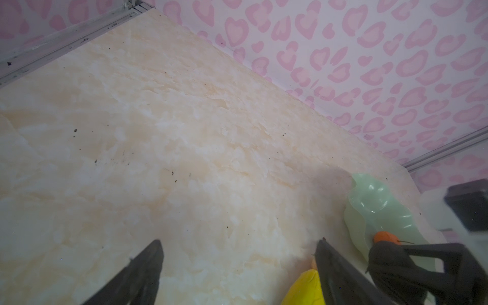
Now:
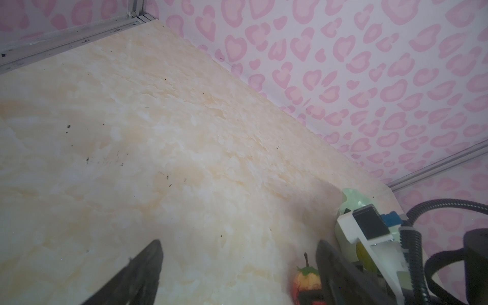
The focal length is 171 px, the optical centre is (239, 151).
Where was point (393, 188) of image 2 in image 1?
[409, 168]
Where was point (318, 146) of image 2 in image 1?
[328, 129]
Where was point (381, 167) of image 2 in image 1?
[396, 147]
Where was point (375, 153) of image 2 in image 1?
[390, 132]
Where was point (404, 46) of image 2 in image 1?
[425, 12]
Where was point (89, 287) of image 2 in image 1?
[107, 279]
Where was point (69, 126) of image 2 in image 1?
[75, 130]
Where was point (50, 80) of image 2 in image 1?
[54, 85]
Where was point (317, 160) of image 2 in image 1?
[325, 144]
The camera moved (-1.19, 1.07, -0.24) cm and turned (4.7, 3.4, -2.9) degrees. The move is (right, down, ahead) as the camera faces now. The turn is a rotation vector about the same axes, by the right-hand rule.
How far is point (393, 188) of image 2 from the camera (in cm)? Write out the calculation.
Match in image 1: (409, 168)
Lens distortion: small
Without the rotation = (409, 168) rotated by (-4.7, -3.4, 2.9) degrees = (391, 189)
Shift in x = 391 - 393 = -2 px, too small to triangulate
Depth ≈ 80.0 cm
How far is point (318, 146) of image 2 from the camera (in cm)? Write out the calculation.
Match in image 1: (328, 129)
Lens distortion: small
Without the rotation = (328, 129) rotated by (-4.7, -3.4, 2.9) degrees = (316, 148)
Shift in x = 316 - 318 = -2 px, too small to triangulate
Depth ≈ 61.1 cm
